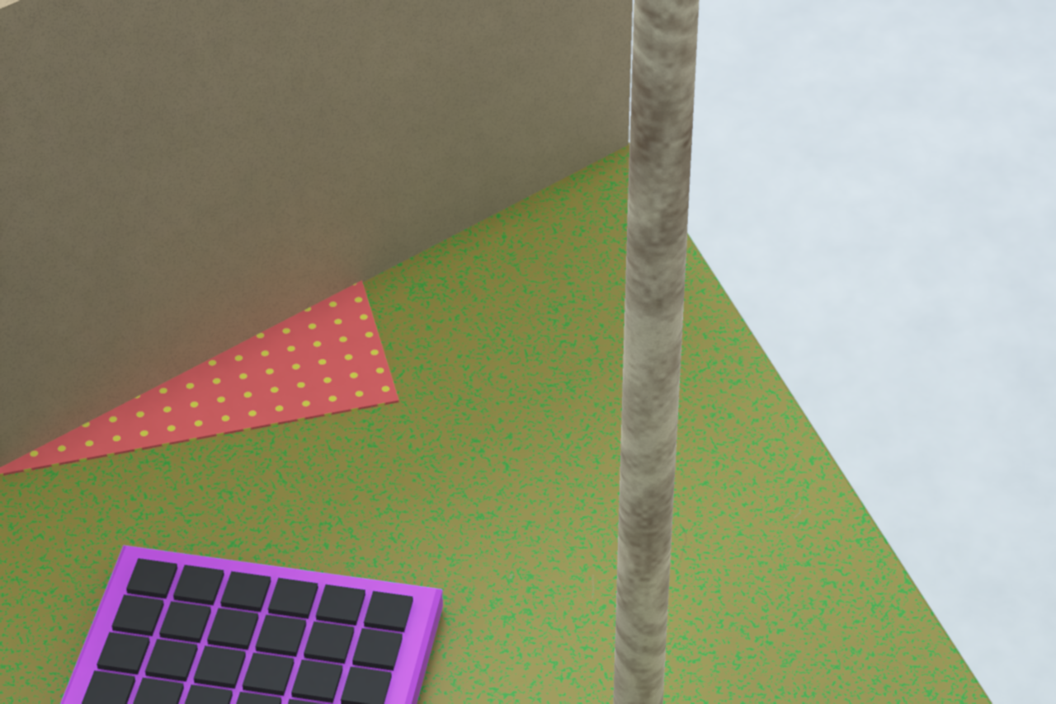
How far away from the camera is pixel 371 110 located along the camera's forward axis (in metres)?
1.066

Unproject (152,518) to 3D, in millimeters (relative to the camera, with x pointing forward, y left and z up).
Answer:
(1026, 154, -68)

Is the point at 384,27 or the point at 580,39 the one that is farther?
the point at 580,39

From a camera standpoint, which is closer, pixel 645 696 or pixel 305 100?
pixel 645 696

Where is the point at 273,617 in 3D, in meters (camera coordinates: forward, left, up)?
(0.966, 0.098, -0.102)

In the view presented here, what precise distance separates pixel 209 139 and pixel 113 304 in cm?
8.1

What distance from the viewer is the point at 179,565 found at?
989 mm

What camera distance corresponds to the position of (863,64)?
8.215 feet

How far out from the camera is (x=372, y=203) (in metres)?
1.101

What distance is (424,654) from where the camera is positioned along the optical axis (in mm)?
959

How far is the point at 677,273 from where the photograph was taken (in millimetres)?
685

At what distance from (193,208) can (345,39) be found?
0.093 meters

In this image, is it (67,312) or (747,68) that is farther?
(747,68)

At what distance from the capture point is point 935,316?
7.355ft

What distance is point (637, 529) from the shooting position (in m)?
0.756

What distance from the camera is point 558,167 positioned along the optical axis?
3.841ft

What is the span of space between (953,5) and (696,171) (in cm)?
38.0

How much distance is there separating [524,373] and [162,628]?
0.687 ft

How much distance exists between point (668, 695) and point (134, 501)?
0.783 ft

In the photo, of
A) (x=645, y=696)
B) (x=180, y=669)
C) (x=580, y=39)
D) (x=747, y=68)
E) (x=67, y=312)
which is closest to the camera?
(x=645, y=696)

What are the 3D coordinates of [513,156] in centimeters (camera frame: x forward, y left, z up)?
(114.5, 0.7, 9.0)

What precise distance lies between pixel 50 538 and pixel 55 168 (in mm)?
155

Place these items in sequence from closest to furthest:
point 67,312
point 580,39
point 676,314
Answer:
1. point 676,314
2. point 67,312
3. point 580,39
